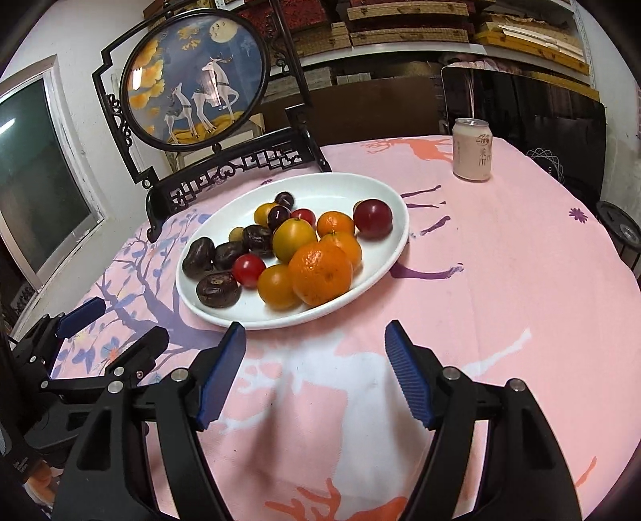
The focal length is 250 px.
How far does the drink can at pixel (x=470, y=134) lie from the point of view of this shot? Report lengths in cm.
roughly 26.1 cm

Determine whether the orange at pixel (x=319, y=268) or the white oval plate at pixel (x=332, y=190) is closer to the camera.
the orange

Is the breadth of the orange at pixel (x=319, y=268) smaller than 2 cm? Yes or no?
no

